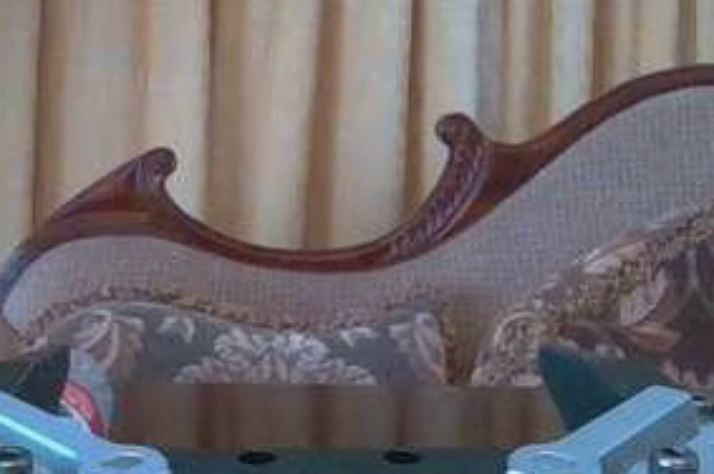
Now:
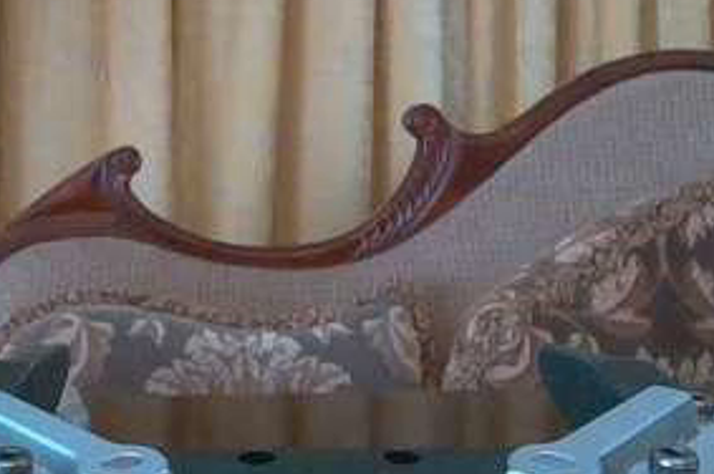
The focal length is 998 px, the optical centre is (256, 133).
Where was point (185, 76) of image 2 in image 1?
[222, 81]
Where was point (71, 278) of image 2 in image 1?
[105, 275]
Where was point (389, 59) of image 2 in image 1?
[425, 68]
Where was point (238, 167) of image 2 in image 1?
[272, 171]
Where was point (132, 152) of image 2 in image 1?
[168, 153]
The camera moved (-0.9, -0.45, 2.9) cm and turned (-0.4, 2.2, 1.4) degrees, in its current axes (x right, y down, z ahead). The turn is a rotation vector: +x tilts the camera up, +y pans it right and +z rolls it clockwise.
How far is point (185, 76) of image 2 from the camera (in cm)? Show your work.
Match in image 1: (222, 81)
Lens distortion: small
With the camera's turn undone = (222, 81) rotated by (0.4, -2.2, -1.4) degrees = (182, 75)
Parallax in x = 182 − 185 = -3 px, too small to triangulate
Estimated depth ≈ 234.5 cm
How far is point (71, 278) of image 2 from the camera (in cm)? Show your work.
Match in image 1: (105, 275)
Lens distortion: small
With the camera's turn undone = (105, 275) rotated by (0.4, -2.2, -1.4) degrees = (69, 273)
Parallax in y = 273 − 278 = -5 px, too small to triangulate
Estimated depth ≈ 170.9 cm
